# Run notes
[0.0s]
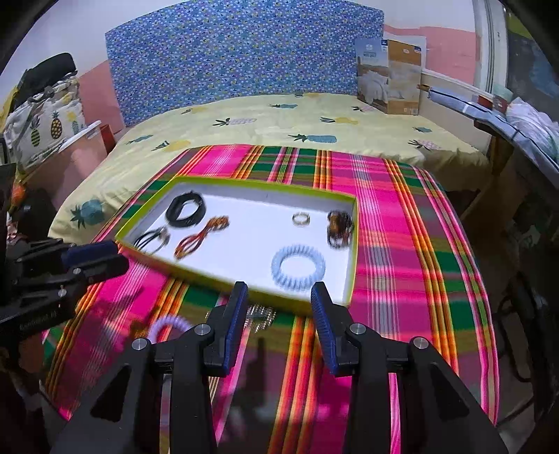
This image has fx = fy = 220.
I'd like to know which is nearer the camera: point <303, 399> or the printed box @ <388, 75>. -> point <303, 399>
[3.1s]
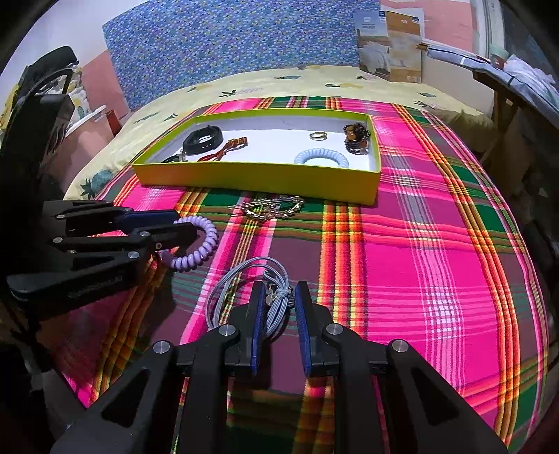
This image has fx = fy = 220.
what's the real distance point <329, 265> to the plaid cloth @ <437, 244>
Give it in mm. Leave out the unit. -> 92
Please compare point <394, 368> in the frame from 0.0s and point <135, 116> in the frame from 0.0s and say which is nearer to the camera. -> point <394, 368> in the frame from 0.0s
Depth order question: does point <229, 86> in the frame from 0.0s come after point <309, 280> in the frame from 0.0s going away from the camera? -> Yes
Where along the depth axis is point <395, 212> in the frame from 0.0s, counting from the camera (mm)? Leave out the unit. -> 278
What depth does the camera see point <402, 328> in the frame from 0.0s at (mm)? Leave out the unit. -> 165
